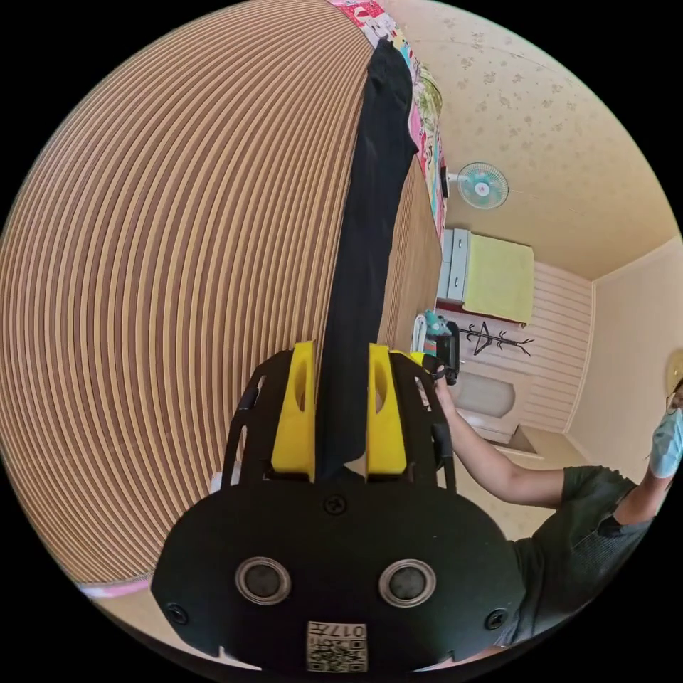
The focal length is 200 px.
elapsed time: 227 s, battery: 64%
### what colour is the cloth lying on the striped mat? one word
black

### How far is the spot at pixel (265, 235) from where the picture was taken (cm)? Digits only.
16.7

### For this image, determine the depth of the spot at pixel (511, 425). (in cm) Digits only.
230.9

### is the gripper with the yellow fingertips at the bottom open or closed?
it's open, with a gap between the yellow fingertips.

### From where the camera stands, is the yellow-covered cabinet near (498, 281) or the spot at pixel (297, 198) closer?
spot at pixel (297, 198)

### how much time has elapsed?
227 s have elapsed.

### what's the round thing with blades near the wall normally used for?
it's a fan, used for blowing air to cool people down.

